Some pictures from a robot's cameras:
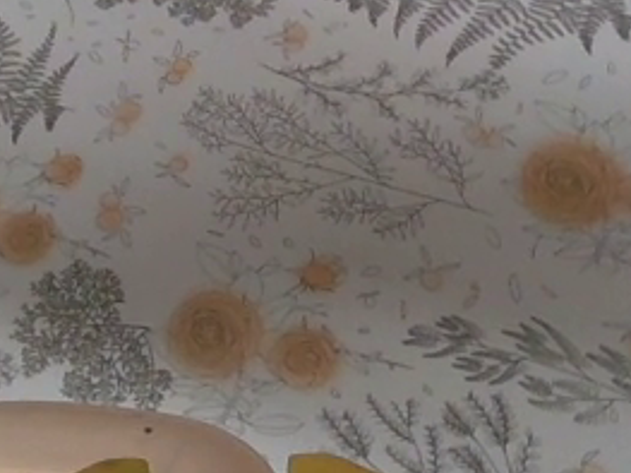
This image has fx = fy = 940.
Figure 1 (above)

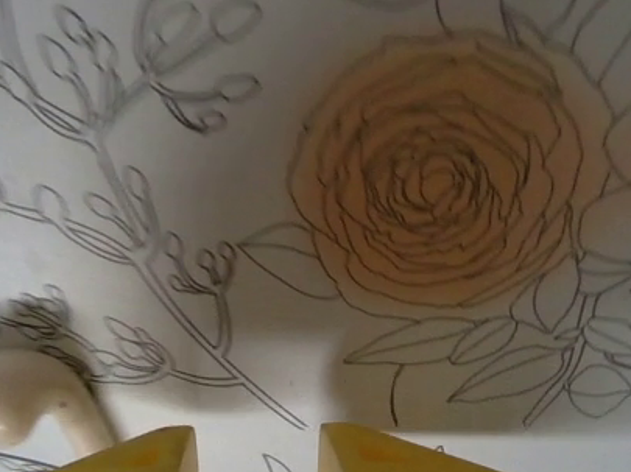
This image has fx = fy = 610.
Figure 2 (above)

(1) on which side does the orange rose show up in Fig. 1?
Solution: Left
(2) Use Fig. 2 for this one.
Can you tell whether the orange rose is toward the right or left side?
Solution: Right
